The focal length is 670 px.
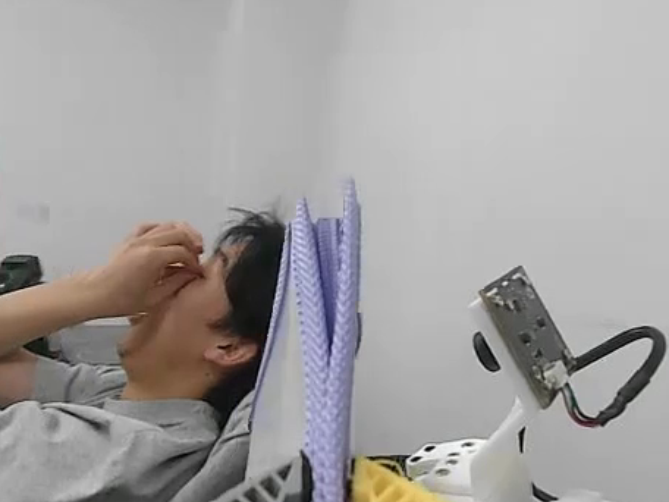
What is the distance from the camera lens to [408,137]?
5.004 feet

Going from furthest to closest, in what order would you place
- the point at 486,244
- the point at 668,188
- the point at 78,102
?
the point at 78,102, the point at 486,244, the point at 668,188

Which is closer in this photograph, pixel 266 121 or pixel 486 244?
pixel 486 244

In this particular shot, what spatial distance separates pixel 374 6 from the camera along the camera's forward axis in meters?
1.662

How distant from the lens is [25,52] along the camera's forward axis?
1852 millimetres

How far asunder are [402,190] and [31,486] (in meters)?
1.095

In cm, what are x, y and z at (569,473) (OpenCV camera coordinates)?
(37.7, 35.6, 104.6)

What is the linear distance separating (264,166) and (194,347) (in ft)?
3.981

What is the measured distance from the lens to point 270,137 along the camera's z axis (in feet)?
6.399

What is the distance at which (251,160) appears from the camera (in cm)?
197.7

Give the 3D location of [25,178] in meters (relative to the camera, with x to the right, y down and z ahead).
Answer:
(-0.849, -0.198, 1.877)

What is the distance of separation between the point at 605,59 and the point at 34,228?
1530 millimetres

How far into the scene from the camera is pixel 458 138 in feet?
4.481

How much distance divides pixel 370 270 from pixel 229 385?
88.0 cm

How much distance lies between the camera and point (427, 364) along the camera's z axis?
4.669 feet

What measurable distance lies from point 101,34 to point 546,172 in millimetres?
1332

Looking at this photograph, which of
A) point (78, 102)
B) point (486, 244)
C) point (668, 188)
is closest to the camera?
point (668, 188)

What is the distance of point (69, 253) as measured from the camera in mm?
1911

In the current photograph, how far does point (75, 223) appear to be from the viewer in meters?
1.913

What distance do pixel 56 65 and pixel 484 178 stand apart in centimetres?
125.4

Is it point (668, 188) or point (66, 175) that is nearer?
point (668, 188)

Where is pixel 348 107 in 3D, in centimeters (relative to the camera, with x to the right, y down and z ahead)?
(3.7, -37.5, 177.1)

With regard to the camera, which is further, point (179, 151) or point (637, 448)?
point (179, 151)
